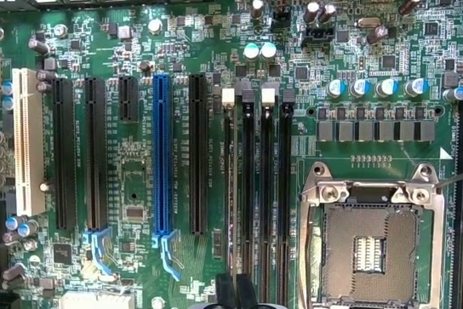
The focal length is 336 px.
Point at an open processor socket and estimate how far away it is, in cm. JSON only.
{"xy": [370, 252], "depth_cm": 18.6}
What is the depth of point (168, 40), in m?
0.195
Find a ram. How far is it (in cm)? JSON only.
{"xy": [231, 188], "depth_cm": 19.2}
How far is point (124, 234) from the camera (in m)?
0.205
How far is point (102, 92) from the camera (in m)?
0.196
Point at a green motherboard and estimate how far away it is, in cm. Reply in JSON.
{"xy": [140, 205], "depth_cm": 20.2}
